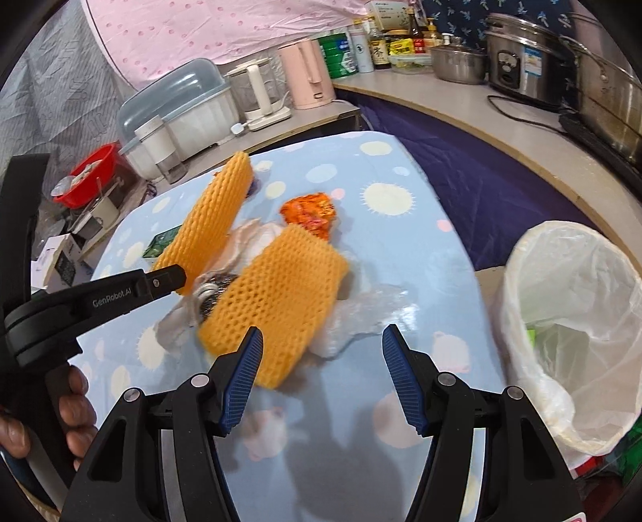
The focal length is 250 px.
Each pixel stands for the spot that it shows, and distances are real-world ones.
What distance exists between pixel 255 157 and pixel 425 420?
1.590ft

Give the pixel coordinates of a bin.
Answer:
[569, 321]

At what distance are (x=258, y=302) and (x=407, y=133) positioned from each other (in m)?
0.652

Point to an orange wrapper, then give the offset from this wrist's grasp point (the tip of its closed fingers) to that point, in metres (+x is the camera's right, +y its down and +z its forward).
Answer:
[308,214], offset (-0.015, -0.092, 0.118)

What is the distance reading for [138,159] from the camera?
1.777 feet

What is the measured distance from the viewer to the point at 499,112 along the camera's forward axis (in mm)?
341

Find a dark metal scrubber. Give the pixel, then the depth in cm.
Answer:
[214,296], 18.6 cm

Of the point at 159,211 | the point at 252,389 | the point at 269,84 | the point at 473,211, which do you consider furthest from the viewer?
the point at 269,84

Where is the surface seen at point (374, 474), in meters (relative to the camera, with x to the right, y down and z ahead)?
(0.038, 0.149, 0.133)

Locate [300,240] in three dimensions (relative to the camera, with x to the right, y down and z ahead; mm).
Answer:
(-19, -24, 205)

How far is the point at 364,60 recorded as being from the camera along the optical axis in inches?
26.56

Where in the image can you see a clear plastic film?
(361,313)

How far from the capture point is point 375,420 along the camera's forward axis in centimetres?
15.9

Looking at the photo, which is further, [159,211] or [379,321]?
[159,211]

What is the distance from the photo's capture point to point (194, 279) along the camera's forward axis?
0.615ft

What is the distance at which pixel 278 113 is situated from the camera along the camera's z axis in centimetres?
64.6

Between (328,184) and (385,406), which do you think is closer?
(385,406)

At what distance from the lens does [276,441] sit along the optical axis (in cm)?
16.1

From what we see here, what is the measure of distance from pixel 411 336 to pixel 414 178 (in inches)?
8.79

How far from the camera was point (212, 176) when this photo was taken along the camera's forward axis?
17.55 inches

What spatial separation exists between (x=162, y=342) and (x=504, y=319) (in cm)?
28.0
